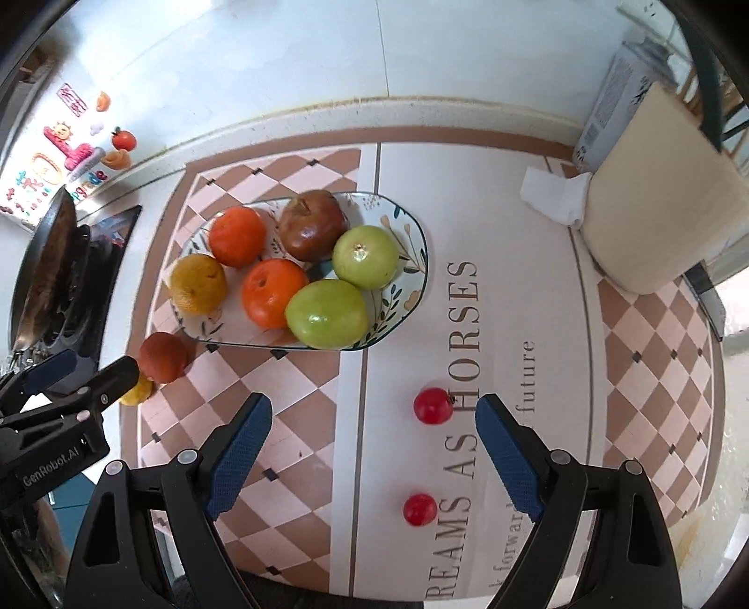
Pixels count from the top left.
Viewing this image upside down (turned, not mirrored), which side of the green apple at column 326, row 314 is the yellow fruit at column 199, row 280 on, left or right?
1: left 2: right
Answer: 2
Picture this frame reflected across its horizontal center line. On which side of the yellow fruit at column 199, row 280, right or left, does the green apple land?
1: right 2: left
Answer: 1
